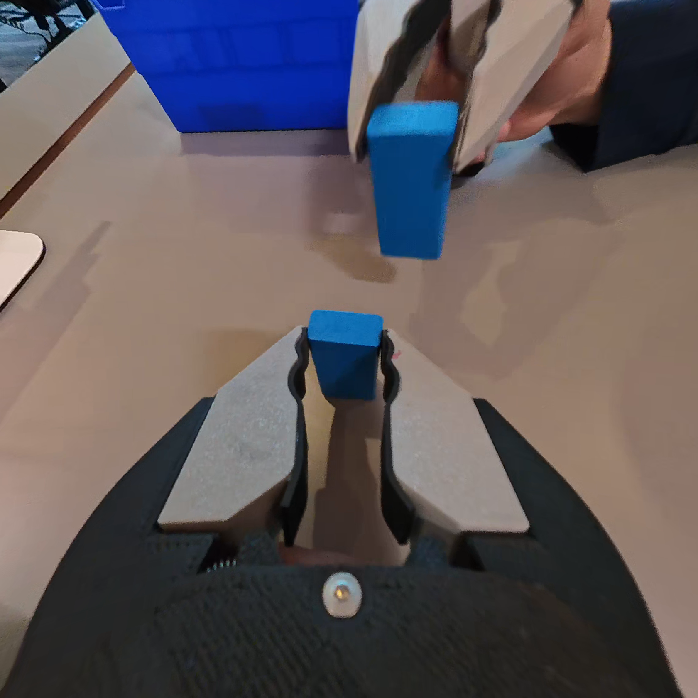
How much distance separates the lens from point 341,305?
216mm

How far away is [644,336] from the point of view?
0.601ft

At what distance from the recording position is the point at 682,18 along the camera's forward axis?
0.213 meters

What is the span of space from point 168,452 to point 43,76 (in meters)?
0.638

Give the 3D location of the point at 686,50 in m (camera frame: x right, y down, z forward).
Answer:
(0.208, -0.184, 0.216)

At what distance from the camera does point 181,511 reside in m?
0.063

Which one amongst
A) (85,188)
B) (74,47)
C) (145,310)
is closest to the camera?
(145,310)

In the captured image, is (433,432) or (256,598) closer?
(256,598)

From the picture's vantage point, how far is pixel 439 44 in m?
0.175

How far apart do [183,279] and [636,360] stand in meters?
0.283

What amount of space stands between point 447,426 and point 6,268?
35.3 cm

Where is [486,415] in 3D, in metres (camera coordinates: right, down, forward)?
(0.036, 0.018, 0.089)

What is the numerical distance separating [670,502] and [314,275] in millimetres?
218

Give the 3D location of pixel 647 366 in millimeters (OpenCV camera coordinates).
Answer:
(155, 9, 175)

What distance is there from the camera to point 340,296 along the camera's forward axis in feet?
0.719

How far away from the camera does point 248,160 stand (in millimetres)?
305

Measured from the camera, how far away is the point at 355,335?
5.14 inches

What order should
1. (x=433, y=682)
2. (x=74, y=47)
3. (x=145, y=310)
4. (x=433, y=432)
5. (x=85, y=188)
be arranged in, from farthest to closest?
(x=74, y=47)
(x=85, y=188)
(x=145, y=310)
(x=433, y=432)
(x=433, y=682)

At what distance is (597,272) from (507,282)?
53 millimetres

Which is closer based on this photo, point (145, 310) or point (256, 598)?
point (256, 598)

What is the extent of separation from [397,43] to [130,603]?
0.175 m

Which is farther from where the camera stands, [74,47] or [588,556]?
[74,47]

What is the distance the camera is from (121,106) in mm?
382
